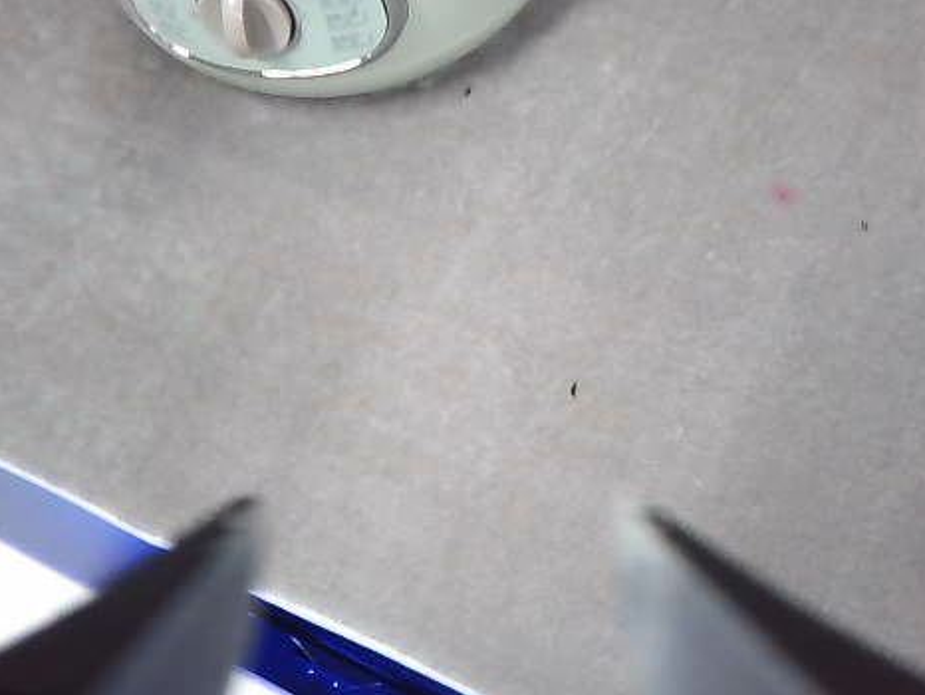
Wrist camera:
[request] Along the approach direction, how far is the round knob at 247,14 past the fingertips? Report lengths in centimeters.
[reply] Around 26.6 centimeters to go.
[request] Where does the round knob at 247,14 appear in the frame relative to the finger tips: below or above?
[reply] In the frame, the round knob at 247,14 is above the finger tips.
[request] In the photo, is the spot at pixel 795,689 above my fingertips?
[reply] No.
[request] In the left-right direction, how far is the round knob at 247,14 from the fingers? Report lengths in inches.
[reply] It's 3.2 inches left.
